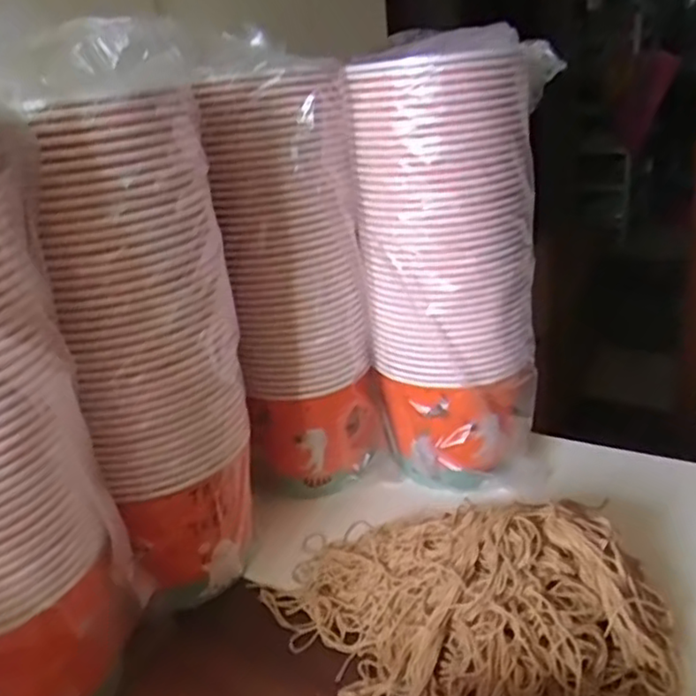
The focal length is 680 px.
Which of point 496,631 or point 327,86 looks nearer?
point 496,631

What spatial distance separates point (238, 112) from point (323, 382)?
0.853 feet

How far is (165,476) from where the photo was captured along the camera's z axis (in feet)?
1.755

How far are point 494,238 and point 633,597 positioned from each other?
32.0 centimetres

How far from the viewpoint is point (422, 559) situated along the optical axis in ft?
1.850

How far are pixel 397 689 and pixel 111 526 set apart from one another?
238mm

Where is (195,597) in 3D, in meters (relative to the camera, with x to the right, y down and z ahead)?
(-0.135, 0.221, 0.600)

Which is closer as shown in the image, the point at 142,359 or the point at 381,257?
the point at 142,359

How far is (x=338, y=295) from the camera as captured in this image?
0.649 meters

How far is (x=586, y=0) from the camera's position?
221.9 cm

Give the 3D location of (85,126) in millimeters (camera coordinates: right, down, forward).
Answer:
(-166, -140, 428)

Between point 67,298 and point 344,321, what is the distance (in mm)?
269

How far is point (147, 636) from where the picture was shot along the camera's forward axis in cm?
55.7

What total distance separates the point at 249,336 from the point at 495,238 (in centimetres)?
24.9

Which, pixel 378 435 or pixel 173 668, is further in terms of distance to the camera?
pixel 378 435

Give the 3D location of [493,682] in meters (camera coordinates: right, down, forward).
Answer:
(0.095, 0.219, 0.444)

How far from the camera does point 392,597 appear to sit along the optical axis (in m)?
0.554

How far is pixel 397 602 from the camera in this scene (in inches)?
21.60

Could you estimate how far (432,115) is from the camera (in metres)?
0.557

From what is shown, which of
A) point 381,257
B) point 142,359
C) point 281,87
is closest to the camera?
point 142,359

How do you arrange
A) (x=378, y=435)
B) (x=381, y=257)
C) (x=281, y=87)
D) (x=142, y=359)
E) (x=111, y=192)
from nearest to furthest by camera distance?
(x=111, y=192), (x=142, y=359), (x=281, y=87), (x=381, y=257), (x=378, y=435)

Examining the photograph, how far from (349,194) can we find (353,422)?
230 millimetres

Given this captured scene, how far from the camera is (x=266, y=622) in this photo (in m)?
0.578
